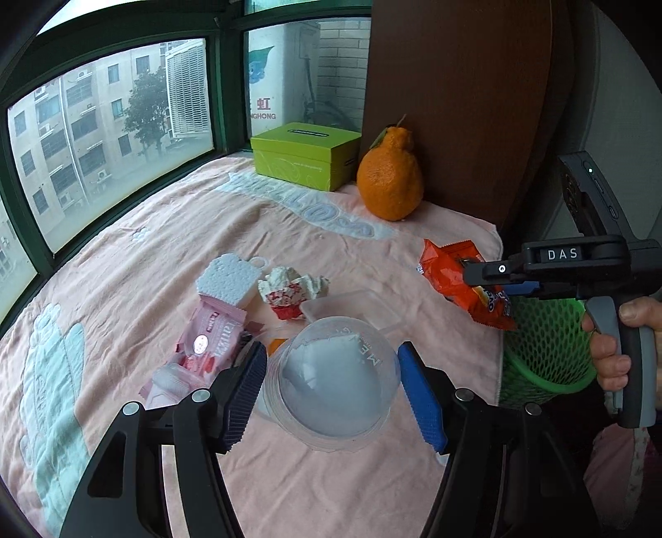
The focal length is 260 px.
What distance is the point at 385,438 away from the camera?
0.176m

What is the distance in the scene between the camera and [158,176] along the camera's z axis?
0.521 metres

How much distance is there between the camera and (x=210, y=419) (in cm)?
6.5

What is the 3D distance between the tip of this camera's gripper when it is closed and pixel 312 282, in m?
0.108

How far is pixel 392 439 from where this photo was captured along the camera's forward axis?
0.574 feet

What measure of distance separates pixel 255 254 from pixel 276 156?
0.251 metres

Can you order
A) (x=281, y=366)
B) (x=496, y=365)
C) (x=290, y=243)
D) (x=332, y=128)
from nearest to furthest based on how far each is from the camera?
(x=281, y=366), (x=496, y=365), (x=290, y=243), (x=332, y=128)

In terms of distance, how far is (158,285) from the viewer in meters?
0.284

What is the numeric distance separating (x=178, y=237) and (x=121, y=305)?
0.149 meters

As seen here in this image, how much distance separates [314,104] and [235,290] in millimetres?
974

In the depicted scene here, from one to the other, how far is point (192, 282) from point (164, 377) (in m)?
0.153

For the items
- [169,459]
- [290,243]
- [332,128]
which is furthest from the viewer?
[332,128]

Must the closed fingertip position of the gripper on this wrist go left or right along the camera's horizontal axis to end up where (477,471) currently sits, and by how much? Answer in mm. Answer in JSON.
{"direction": "right", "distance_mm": 35}

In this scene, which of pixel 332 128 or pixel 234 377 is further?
pixel 332 128

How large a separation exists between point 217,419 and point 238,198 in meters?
0.450

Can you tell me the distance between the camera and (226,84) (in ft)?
1.688

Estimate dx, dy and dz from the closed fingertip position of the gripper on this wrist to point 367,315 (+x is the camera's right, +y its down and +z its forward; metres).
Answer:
(0.039, 0.001, 0.133)

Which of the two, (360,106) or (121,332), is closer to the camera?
(121,332)

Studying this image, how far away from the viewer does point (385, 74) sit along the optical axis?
0.310 meters

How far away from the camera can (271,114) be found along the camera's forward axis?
80.3 centimetres

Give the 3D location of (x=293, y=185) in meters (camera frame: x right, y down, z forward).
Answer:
(-0.072, -0.190, 0.476)

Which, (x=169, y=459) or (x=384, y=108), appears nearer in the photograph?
(x=169, y=459)

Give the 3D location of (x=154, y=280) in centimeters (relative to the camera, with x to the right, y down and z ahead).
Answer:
(-24.1, -0.1, 29.0)

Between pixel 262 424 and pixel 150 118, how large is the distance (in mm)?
691

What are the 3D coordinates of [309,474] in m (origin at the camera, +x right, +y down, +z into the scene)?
(-0.016, 0.149, 0.155)

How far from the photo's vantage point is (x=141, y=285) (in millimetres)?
283

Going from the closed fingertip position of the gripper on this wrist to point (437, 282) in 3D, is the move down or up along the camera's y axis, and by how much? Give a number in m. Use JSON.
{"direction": "up", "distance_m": 0.034}
